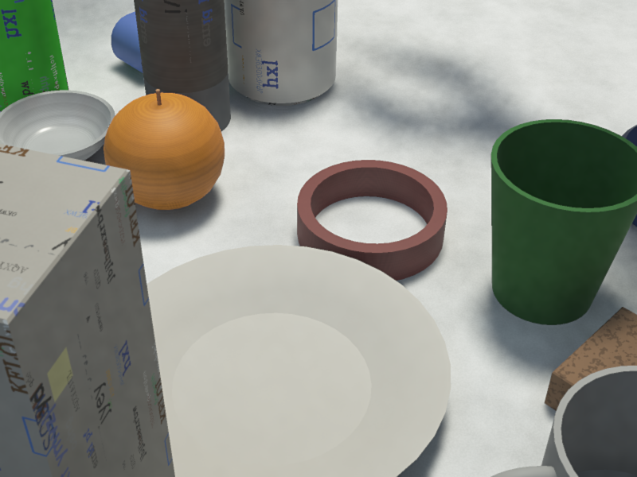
### depth from camera for the plate at (295, 366)
A) 9.9 in B) 19.7 in C) 13.9 in
B

### camera to pixel (97, 149) distance pls
A) 24.9 in B) 35.2 in
A

### Depth of the cup at (549, 238) from the viewer?
A) 32.6 in B) 18.9 in C) 96.4 in D) 56.0 in
B

### Which object lies further away from the lens, pixel (535, 395) or the bowl at (57, 123)?
A) pixel (535, 395) B) the bowl at (57, 123)
B

### Report the point-to-point distance between pixel (516, 259) and the cup at (549, 238).
A) 0.2 in B) 0.7 in C) 0.4 in D) 1.2 in
D

### Guess how far pixel (56, 334) is from the lens.
A) 10.4 in B) 5.2 in
A

### Which sits further from the lens, pixel (329, 306) or pixel (149, 28)?
A) pixel (149, 28) B) pixel (329, 306)
A

